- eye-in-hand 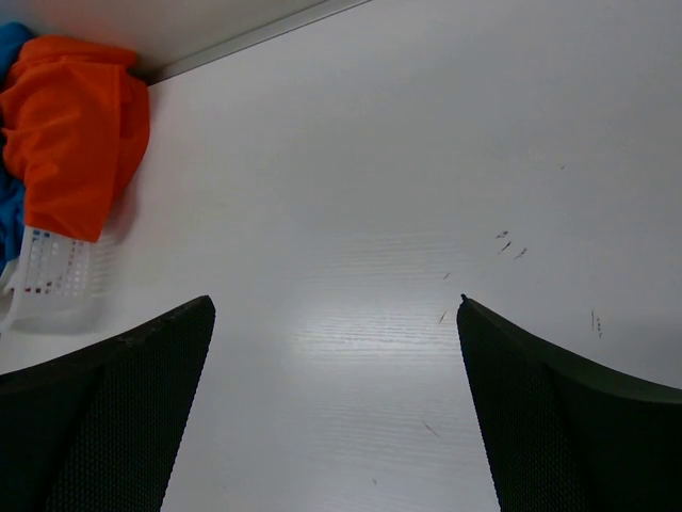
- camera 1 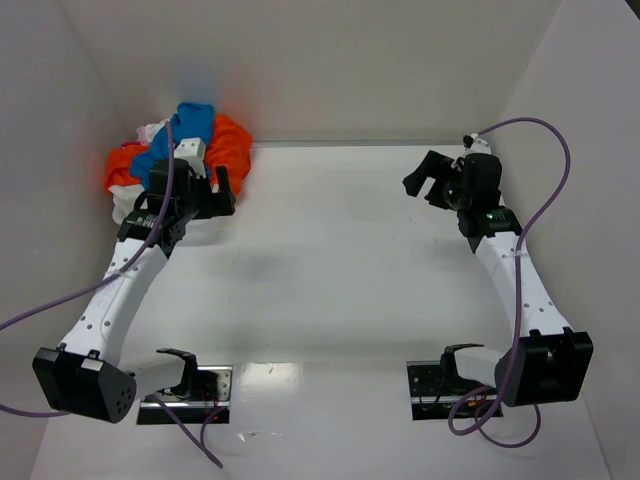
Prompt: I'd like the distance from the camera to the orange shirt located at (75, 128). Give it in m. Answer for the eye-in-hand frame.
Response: 0.530

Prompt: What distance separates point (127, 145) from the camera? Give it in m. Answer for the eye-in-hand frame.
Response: 0.580

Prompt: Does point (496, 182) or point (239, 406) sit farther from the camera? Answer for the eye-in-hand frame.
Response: point (239, 406)

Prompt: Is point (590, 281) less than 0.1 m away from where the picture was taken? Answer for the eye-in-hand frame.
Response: No

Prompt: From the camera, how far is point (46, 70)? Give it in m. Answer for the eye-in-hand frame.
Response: 0.525

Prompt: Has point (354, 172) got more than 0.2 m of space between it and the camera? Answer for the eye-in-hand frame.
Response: Yes

